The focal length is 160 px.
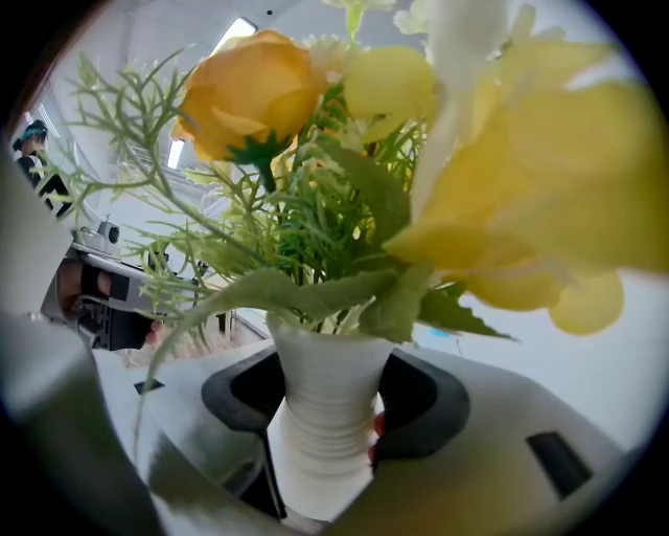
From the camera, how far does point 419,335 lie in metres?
0.817

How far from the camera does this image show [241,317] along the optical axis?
2.274 meters

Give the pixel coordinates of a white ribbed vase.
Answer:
[326,419]

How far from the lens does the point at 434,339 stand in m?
0.751
